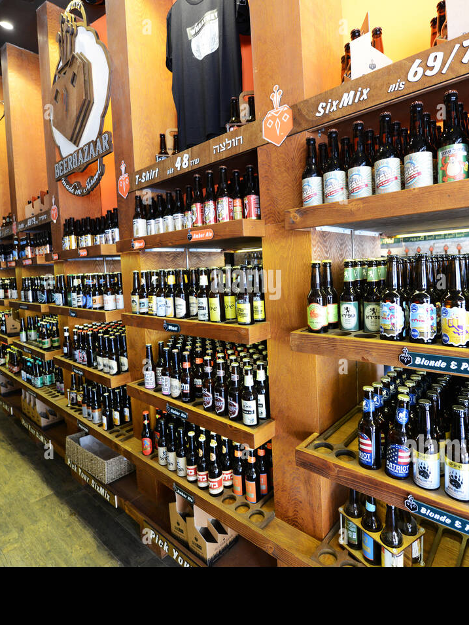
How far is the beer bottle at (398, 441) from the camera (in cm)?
127.7
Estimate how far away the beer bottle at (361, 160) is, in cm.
130.2
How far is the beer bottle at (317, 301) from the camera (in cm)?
146.0
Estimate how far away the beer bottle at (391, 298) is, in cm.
124.6
